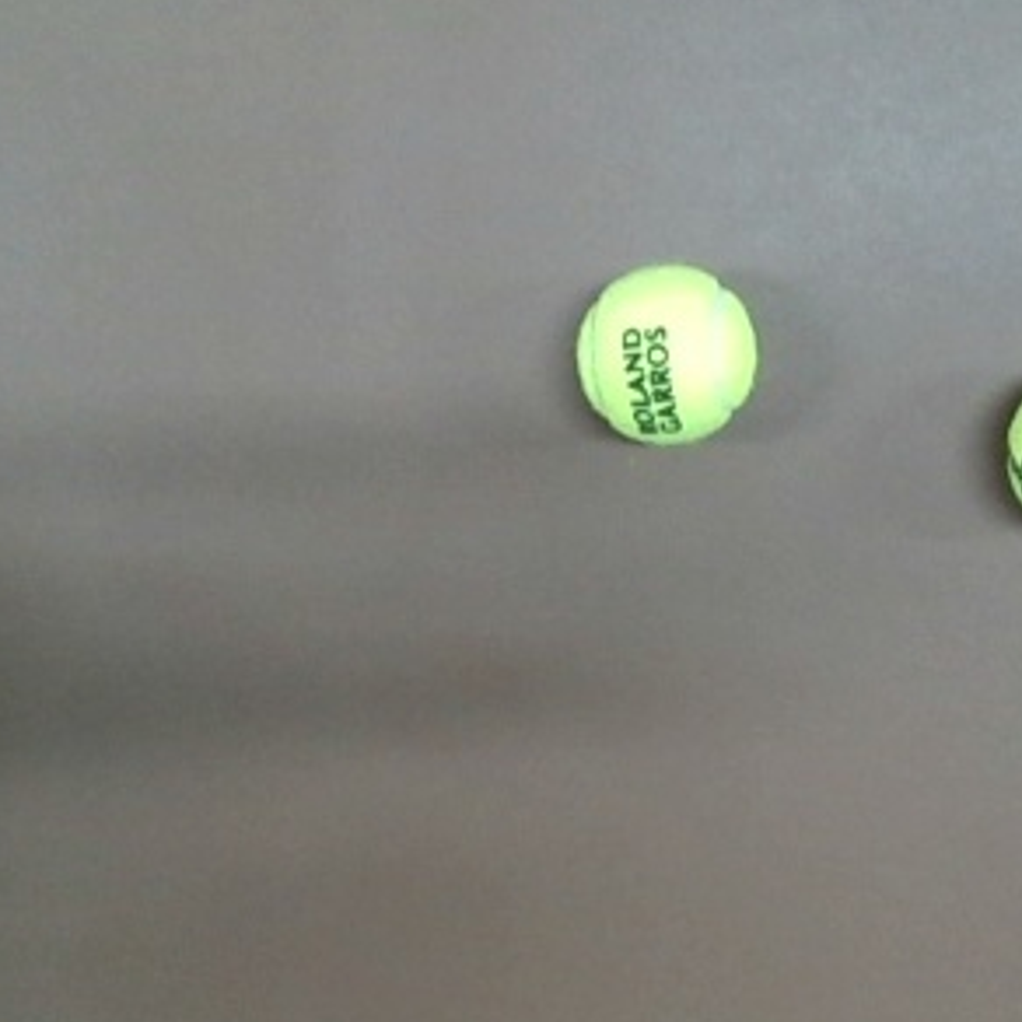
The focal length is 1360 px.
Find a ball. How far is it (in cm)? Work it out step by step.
Position in the image: (666, 348)
Edge pixels: (579, 353), (754, 353)
Span in pixels = 754 - 579 = 175 px
Physical span: about 6.6 cm
Distance from the camera = focal length * physical span / span in pixels = 1360 * 6.6 / 175 = 51.3 cm
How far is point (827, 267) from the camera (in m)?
0.546
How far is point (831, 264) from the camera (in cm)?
54.6
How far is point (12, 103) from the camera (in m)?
0.540
